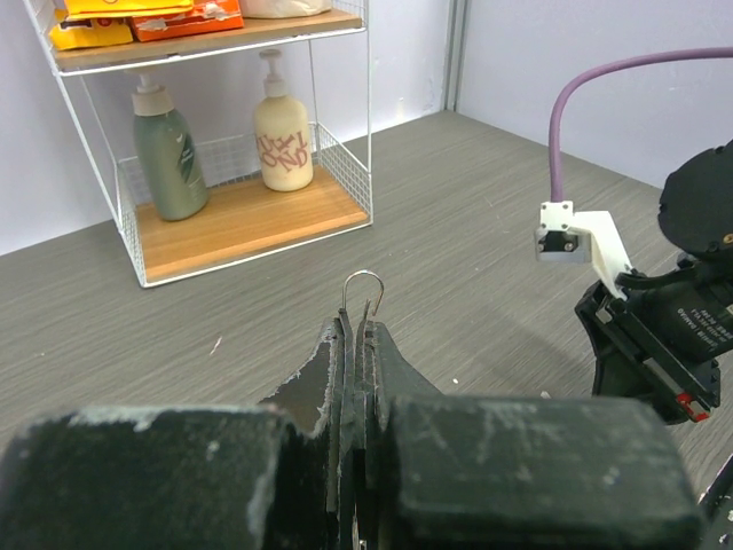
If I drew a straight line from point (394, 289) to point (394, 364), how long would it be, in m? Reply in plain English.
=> Between point (394, 289) and point (394, 364), the distance is 0.415 m.
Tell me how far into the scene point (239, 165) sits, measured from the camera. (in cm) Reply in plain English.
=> From the viewpoint of this photo, point (239, 165) is 71.5 cm away.
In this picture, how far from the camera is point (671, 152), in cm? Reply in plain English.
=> The distance between the lens and point (671, 152) is 67.7 cm.
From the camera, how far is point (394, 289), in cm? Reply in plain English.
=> Relative to the camera, point (394, 289) sits at a depth of 51.4 cm.
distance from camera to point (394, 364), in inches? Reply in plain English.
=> The depth of point (394, 364) is 3.9 in.
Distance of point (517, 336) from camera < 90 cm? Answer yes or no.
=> Yes.
